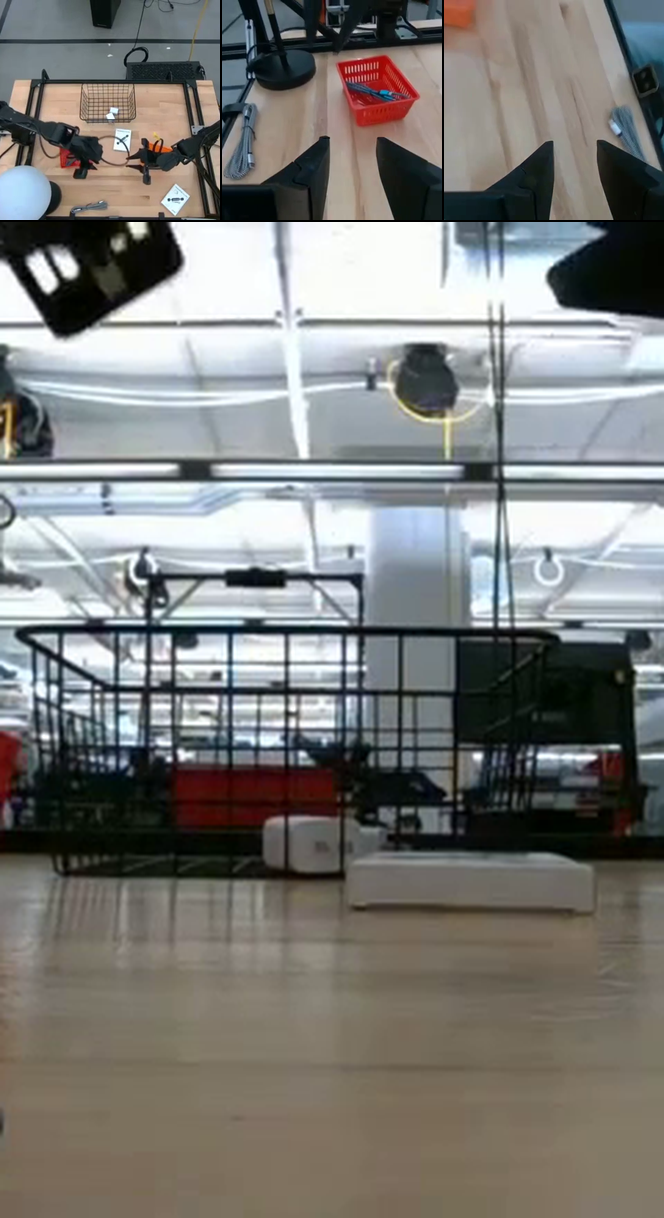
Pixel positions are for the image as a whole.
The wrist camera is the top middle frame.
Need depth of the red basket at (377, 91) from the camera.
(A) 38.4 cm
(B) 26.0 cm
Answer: (A)
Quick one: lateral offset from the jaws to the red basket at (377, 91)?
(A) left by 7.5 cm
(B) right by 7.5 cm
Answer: (B)
